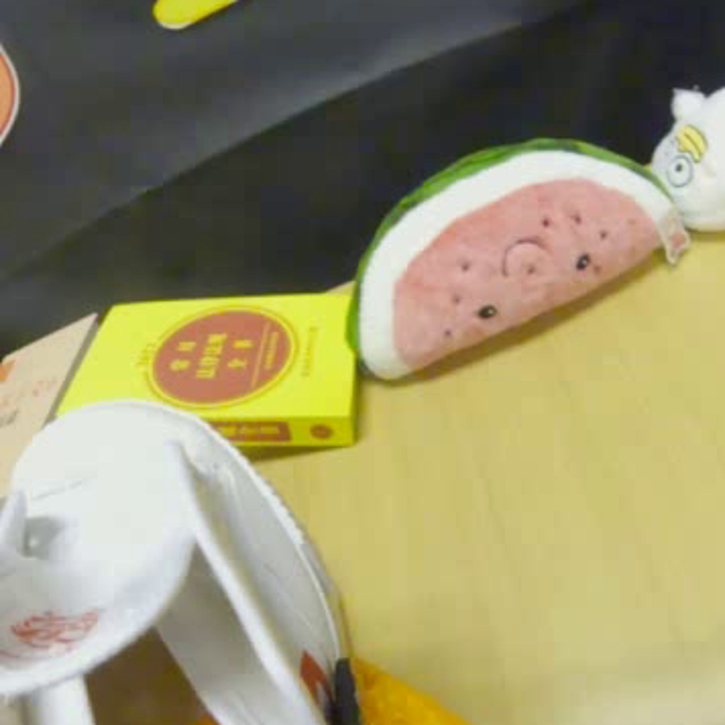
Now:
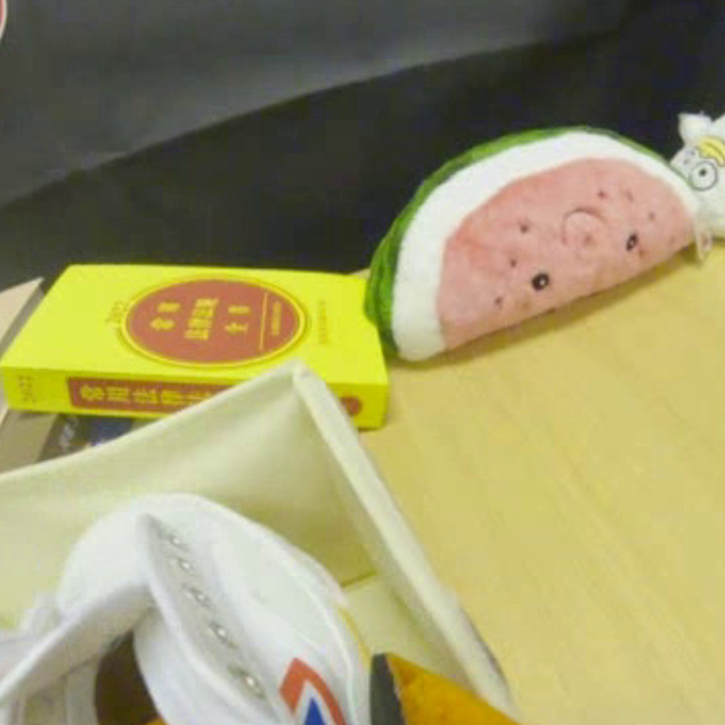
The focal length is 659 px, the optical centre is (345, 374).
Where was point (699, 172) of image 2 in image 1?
[675, 167]
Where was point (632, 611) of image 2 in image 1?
[483, 628]
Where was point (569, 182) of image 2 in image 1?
[510, 214]
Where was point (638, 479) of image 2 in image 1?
[533, 508]
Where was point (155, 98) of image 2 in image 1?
[170, 133]
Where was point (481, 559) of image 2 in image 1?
[391, 569]
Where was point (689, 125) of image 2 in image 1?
[683, 104]
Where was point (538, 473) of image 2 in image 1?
[456, 496]
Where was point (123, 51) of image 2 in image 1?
[130, 96]
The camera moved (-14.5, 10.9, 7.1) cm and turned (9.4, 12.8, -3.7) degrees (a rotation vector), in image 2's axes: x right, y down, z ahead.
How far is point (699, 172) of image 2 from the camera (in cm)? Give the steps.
Same point in image 1: (675, 167)
Lens distortion: too large to triangulate
Estimated depth ≈ 53.1 cm
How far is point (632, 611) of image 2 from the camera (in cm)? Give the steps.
Same point in image 1: (483, 628)
Lens distortion: too large to triangulate
Estimated depth ≈ 27.1 cm
